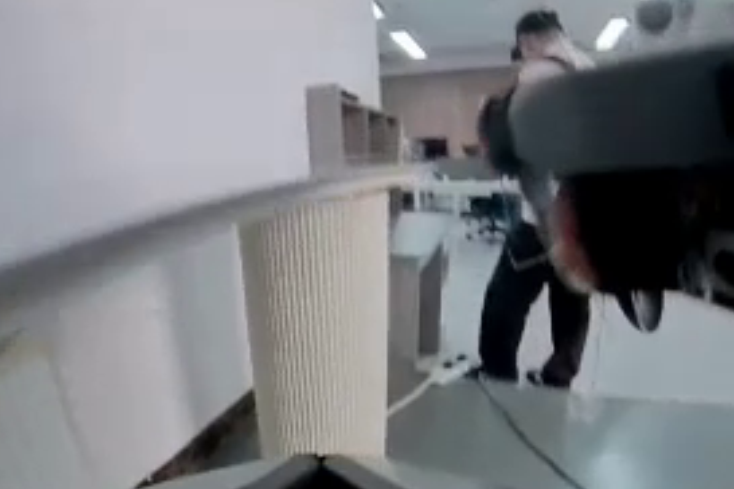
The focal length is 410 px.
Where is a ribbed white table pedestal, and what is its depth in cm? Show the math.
Location: (318, 318)
Endpoints: (248, 323), (388, 323)
Size in pixels = 388 - 248 = 140 px
Actual size ≈ 26.7 cm
Depth = focal length × actual size / size in pixels = 410 × 26.7 / 140 = 78.2 cm
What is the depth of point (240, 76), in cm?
121.0
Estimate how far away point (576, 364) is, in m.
1.45
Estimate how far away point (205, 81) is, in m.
1.07
